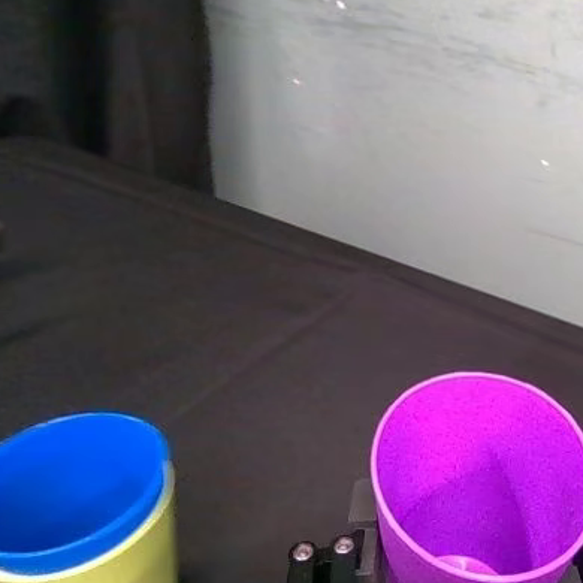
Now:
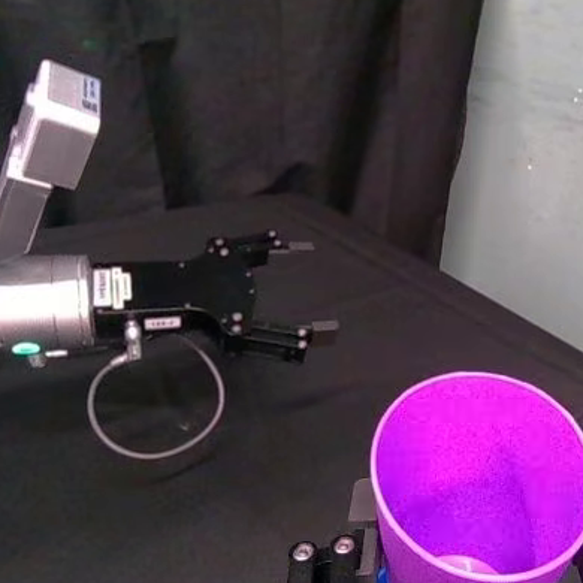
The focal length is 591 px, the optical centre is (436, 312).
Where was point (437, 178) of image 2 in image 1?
[193, 101]
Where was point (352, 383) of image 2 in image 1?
[72, 310]
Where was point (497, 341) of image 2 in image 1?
[254, 247]
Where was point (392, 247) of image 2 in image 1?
[141, 175]
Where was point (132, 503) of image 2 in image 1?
out of view
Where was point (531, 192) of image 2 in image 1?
[303, 107]
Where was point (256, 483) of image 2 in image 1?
out of view
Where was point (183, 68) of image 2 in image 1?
out of view
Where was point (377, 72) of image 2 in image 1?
out of view
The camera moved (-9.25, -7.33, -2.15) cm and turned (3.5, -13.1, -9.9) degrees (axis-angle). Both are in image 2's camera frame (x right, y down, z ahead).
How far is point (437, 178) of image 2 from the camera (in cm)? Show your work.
In image 1: (193, 101)
Lens distortion: small
Without the rotation = (193, 101) rotated by (-3.5, 13.1, 9.9) degrees = (375, 127)
Shift in x = 375 - 437 = -62 px
Pixels from centre = 375 - 436 = -61 px
Depth = (focal length * move right - pixels from centre * move ahead) / shift = (591 * (-9.25) - (-61) * (-2.15)) / (-62) = (-5466.75 - 131.15) / (-62) = -5597.9 / (-62) = 90.3 cm
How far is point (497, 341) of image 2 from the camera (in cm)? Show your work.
In image 1: (254, 247)
Lens distortion: small
Without the rotation = (254, 247) rotated by (-3.5, 13.1, 9.9) degrees = (405, 268)
Shift in x = 405 - 497 = -92 px
Pixels from centre = 405 - 436 = -31 px
Depth = (focal length * move right - pixels from centre * move ahead) / shift = (591 * (-9.25) - (-31) * (-2.15)) / (-92) = (-5466.75 - 66.65) / (-92) = -5533.4 / (-92) = 60.1 cm
